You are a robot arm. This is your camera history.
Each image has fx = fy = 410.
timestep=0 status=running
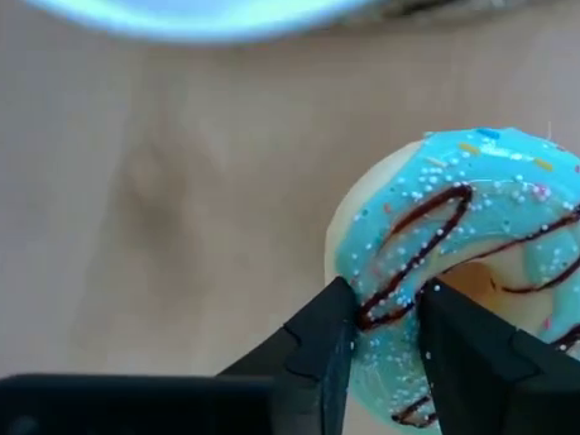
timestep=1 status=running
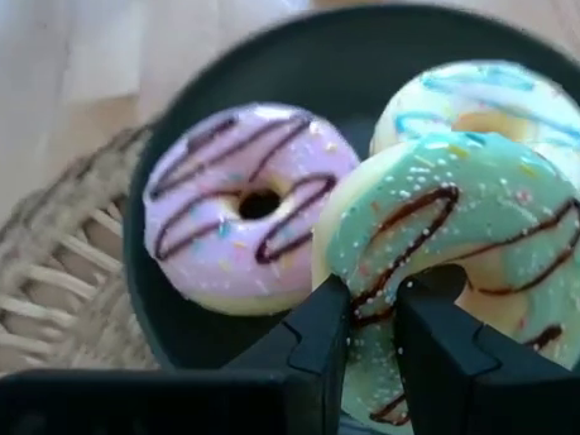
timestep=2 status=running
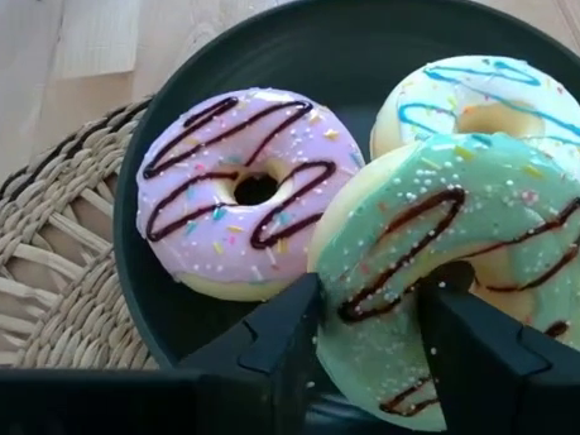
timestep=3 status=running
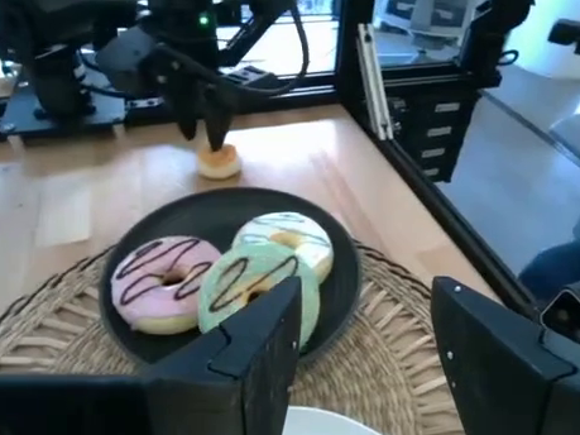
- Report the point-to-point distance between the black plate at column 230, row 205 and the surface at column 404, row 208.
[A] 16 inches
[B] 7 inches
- [B]
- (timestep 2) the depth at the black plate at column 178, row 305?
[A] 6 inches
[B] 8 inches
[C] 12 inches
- [A]
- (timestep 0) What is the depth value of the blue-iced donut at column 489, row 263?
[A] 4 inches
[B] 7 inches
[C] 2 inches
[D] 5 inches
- [A]
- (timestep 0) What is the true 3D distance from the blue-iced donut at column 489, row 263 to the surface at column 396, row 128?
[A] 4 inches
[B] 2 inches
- [B]
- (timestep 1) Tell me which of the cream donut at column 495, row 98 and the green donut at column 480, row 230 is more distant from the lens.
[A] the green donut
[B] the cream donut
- [B]
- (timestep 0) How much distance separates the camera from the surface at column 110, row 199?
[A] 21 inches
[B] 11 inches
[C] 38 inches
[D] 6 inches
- [D]
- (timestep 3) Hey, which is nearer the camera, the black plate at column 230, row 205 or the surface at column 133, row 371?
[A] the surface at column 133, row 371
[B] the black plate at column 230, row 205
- [A]
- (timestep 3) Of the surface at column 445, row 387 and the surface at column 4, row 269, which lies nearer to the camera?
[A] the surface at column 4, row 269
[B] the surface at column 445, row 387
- [B]
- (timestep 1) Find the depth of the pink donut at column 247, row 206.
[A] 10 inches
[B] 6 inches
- [B]
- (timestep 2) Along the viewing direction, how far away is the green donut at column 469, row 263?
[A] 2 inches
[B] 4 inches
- [B]
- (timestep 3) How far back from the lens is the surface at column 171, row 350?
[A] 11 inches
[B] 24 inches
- [A]
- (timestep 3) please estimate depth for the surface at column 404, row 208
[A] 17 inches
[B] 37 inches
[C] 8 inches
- [A]
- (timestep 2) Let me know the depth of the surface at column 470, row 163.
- 3 inches
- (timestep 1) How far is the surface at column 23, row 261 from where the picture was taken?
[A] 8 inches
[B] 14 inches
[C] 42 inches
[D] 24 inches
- [A]
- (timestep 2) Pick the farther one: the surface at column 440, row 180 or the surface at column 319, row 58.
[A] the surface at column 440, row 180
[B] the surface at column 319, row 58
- [B]
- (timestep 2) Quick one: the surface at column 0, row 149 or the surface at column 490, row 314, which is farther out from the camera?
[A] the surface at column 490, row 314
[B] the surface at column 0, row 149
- [B]
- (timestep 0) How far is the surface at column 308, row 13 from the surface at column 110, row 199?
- 4 inches
